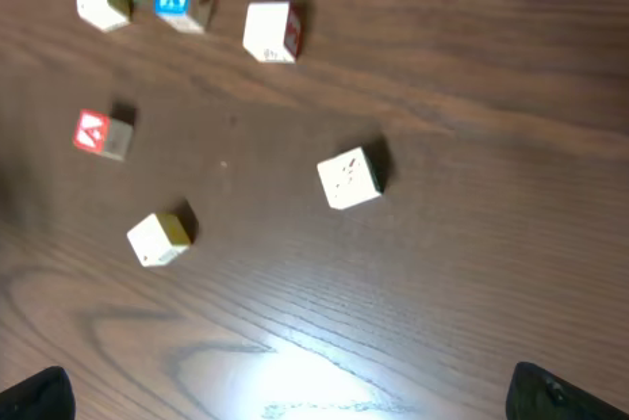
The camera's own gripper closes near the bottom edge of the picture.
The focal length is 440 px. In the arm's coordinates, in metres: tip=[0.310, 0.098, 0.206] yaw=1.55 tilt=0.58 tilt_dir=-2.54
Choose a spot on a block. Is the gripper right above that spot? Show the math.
Block: at (272, 33)
Spot straight below the gripper: (396, 304)
Error right in the image ≈ -0.075 m
Error up in the image ≈ 0.180 m
Image right, in the arm's axes = (cos(yaw), sin(yaw)) = (cos(1.55), sin(1.55)) = (0.021, 1.000)
Image up, in the arm's axes = (-sin(yaw), cos(yaw)) = (-1.000, 0.021)
Move = error right × image right + error up × image up = -0.075 × (0.021, 1.000) + 0.180 × (-1.000, 0.021) = (-0.182, -0.071) m
Target = tip + move = (0.310, 0.098) + (-0.182, -0.071) = (0.128, 0.027) m
Length of the move = √((-0.182)² + (-0.071)²) = 0.195 m
Lined up (within 0.02 m)? 0.195 ≥ 0.02, so no
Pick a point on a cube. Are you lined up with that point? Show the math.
Cube: at (349, 183)
Spot straight below the gripper: (396, 304)
Error right in the image ≈ -0.025 m
Error up in the image ≈ 0.078 m
Image right, in the arm's axes = (cos(yaw), sin(yaw)) = (cos(1.55), sin(1.55)) = (0.021, 1.000)
Image up, in the arm's axes = (-sin(yaw), cos(yaw)) = (-1.000, 0.021)
Move = error right × image right + error up × image up = -0.025 × (0.021, 1.000) + 0.078 × (-1.000, 0.021) = (-0.079, -0.023) m
Target = tip + move = (0.310, 0.098) + (-0.079, -0.023) = (0.231, 0.075) m
Length of the move = √((-0.079)² + (-0.023)²) = 0.082 m
Lined up (within 0.02 m)? 0.082 ≥ 0.02, so no
